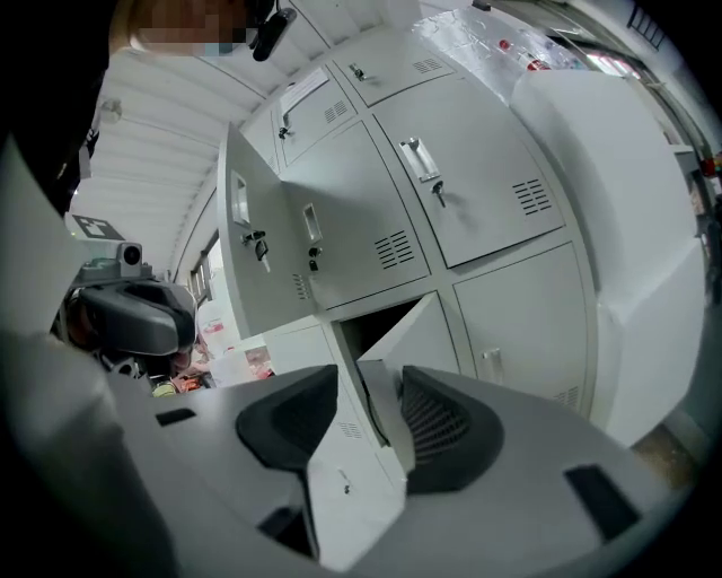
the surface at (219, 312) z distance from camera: 46.3 inches
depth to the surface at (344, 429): 15.7 inches
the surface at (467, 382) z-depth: 2.5 inches
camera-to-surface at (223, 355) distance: 44.6 inches
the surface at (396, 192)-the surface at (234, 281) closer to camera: the surface at (234, 281)
